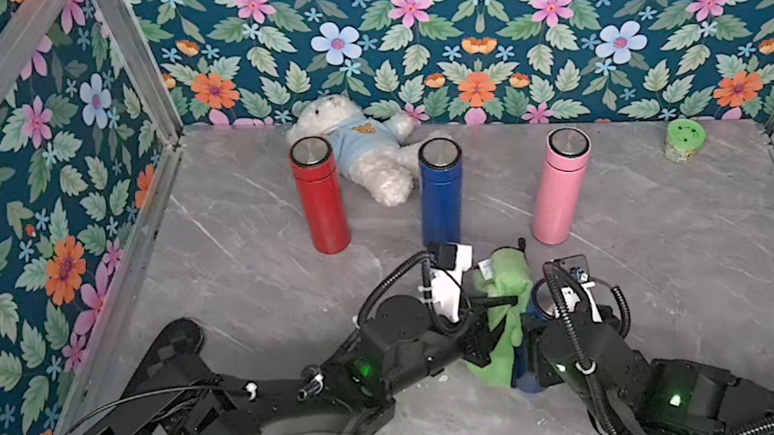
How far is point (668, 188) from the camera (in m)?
1.133
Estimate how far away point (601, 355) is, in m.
0.566
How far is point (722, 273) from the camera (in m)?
1.030
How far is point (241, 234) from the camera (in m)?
1.079
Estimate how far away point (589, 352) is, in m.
0.560
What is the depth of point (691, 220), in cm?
109.8
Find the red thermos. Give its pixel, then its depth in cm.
(316, 168), 89.0 cm
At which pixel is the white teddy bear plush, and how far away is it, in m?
(373, 153), 1.078 m
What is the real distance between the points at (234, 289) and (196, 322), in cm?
7.2
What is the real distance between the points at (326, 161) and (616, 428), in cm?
51.6
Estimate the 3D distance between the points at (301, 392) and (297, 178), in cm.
40.5
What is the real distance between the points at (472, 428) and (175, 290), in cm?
51.0
